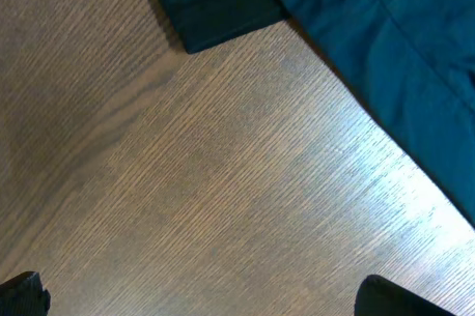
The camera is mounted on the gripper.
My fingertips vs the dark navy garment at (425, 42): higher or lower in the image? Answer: lower
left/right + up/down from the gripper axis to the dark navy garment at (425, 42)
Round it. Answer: right by 14 cm, up by 6 cm
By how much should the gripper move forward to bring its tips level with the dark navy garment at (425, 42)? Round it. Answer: 16 cm
